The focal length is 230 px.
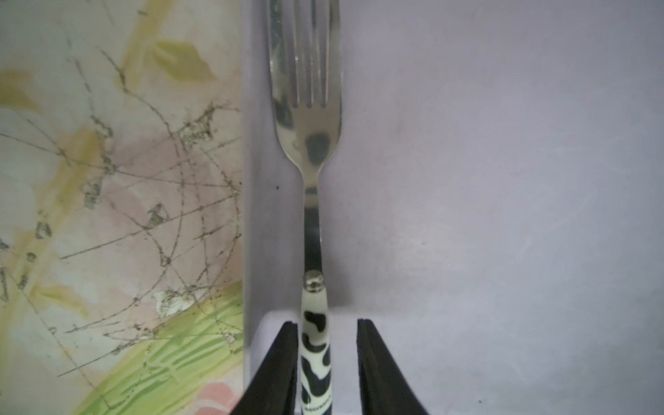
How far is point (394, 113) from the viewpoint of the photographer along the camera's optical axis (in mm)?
85

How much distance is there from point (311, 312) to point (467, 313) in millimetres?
78

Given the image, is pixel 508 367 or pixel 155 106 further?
pixel 508 367

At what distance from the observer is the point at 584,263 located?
0.348ft

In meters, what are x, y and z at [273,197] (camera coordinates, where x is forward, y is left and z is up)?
(0.094, 0.022, 0.002)

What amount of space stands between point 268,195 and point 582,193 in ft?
0.420

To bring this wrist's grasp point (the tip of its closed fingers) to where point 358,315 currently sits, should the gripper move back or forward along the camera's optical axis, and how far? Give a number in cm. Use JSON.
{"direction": "forward", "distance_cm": 1.8}

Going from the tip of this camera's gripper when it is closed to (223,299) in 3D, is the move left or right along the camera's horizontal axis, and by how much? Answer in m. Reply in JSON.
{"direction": "left", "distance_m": 0.050}

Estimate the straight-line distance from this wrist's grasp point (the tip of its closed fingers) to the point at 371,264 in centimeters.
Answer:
3.3

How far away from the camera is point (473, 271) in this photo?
0.107 metres

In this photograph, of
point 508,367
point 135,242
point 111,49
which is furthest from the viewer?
point 508,367

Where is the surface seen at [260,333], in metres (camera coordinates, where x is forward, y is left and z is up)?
(0.114, 0.033, -0.060)

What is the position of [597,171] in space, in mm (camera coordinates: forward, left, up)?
(92, -107, 12)

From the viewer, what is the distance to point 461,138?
0.088 metres

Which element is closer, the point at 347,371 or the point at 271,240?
the point at 271,240

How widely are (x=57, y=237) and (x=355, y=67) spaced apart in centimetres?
14.0

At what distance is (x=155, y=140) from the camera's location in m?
0.089

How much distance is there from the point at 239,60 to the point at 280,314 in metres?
0.102

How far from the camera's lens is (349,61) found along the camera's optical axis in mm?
80

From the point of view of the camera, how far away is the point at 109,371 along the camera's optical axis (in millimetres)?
124

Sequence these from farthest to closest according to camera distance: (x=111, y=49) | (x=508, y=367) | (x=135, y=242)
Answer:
(x=508, y=367)
(x=135, y=242)
(x=111, y=49)

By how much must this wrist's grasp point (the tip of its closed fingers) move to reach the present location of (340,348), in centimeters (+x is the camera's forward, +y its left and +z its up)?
(2.4, -0.6, -2.0)

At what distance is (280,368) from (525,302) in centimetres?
11.7

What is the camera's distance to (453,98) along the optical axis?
0.084m

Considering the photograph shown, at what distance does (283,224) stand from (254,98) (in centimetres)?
4.7

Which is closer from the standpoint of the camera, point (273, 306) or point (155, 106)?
point (155, 106)

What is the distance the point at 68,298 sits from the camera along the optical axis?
10.9cm
